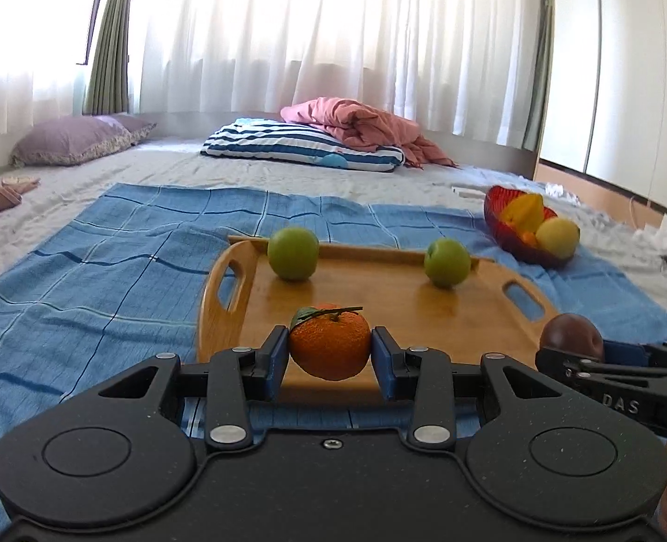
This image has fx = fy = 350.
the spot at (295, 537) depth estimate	0.039 m
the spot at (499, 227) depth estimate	0.569 m
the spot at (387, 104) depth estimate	1.570 m
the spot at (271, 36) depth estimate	1.341 m
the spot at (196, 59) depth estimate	1.349 m
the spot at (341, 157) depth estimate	1.088 m
